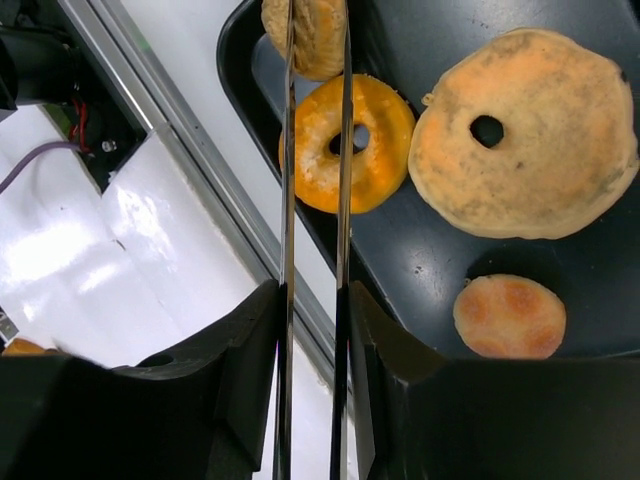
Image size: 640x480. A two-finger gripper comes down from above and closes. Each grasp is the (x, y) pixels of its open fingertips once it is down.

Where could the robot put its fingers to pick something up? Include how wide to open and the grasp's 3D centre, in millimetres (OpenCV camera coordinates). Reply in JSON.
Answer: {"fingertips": [[443, 305], [581, 308]], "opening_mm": 87, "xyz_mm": [123, 48, 268]}

